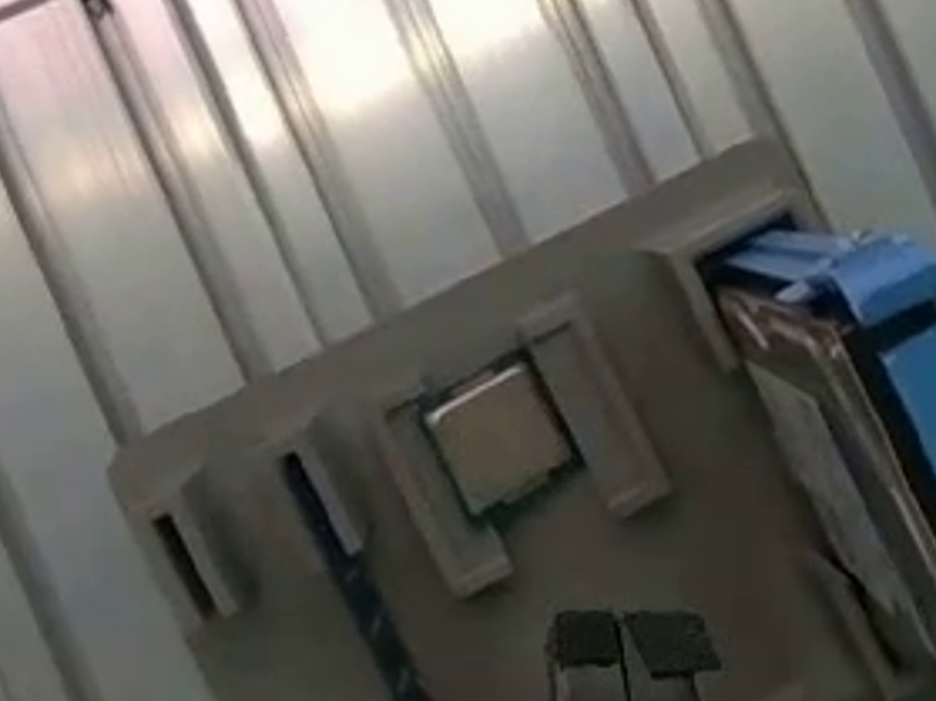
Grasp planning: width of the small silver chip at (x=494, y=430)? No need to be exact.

around 3 cm

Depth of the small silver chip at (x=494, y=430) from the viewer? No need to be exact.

around 36 cm

